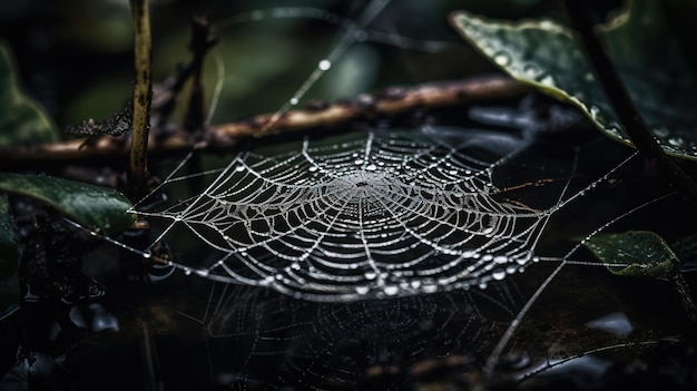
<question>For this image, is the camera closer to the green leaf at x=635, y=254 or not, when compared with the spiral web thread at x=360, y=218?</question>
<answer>yes</answer>
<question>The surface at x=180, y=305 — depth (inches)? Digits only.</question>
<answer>17.9</answer>
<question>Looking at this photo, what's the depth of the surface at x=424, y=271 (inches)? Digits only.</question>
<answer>18.1</answer>
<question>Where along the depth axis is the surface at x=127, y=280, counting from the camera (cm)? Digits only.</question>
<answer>47.3</answer>
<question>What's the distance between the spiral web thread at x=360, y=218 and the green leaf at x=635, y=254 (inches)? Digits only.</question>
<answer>5.3</answer>
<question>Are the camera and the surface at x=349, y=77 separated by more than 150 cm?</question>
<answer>no</answer>
